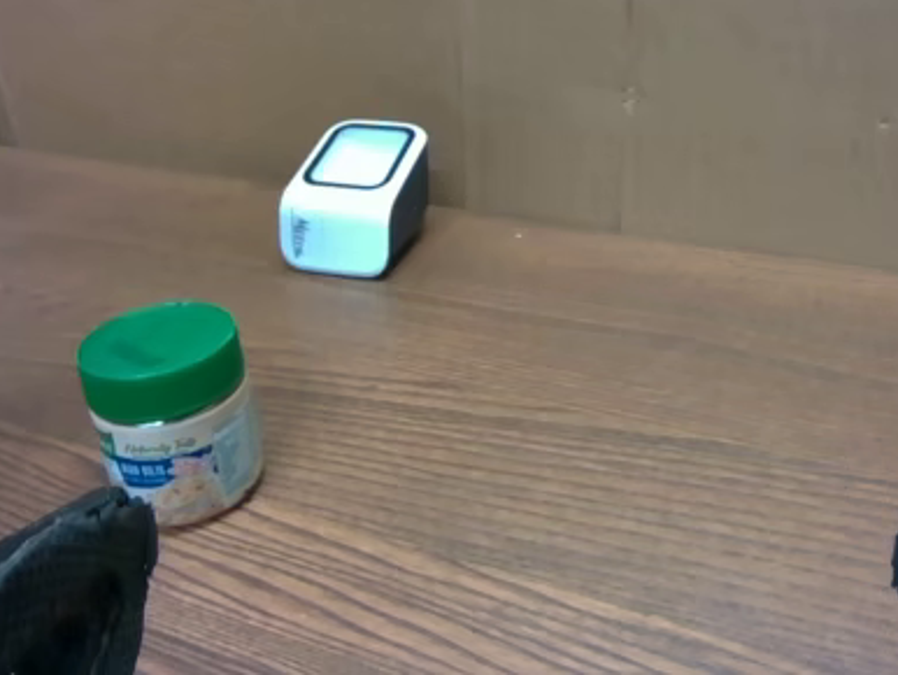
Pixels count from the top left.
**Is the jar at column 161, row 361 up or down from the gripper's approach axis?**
down

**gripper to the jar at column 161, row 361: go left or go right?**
left

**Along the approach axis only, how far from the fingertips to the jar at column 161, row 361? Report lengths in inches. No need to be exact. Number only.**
8

